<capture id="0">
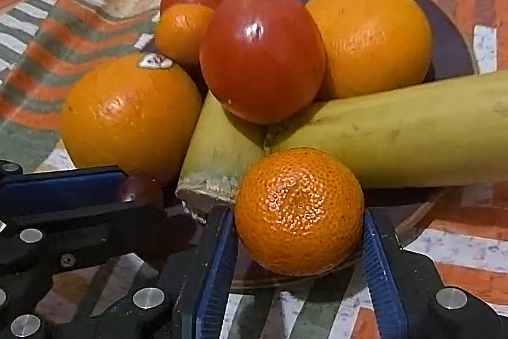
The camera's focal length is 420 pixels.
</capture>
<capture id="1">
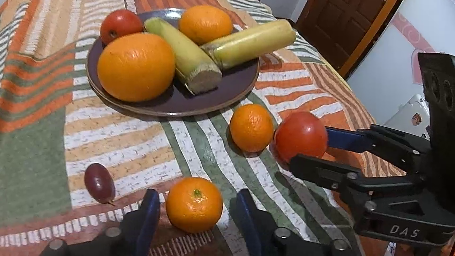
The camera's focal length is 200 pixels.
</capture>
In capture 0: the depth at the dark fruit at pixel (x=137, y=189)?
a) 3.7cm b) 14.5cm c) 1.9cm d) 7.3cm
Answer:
b
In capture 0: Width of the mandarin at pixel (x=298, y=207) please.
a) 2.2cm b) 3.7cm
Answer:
b
